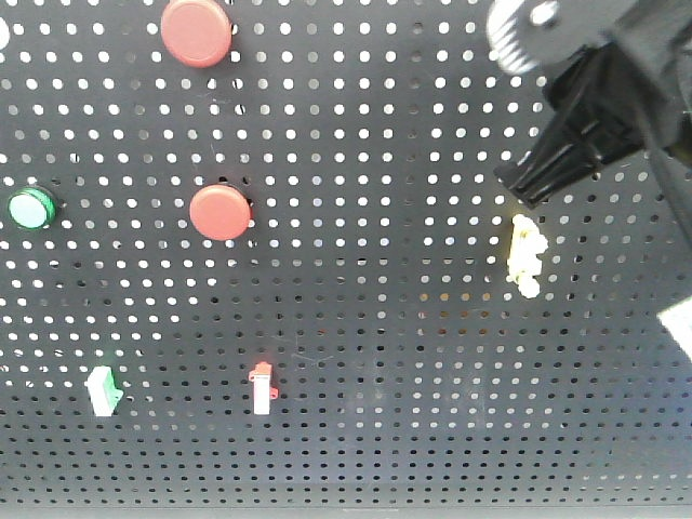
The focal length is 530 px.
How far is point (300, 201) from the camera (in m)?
0.37
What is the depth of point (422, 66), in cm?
33.0
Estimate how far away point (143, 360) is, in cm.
42.8
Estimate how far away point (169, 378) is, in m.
0.43
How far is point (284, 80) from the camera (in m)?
0.33
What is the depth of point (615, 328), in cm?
41.7
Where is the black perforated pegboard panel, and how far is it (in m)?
(305, 268), 0.392 m
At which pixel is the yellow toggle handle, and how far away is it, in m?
(530, 241), 0.344 m
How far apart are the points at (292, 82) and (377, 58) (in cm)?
5.5
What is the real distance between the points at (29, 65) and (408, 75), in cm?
23.2
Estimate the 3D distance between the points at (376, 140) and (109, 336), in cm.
25.6
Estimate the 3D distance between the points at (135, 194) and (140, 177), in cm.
1.3
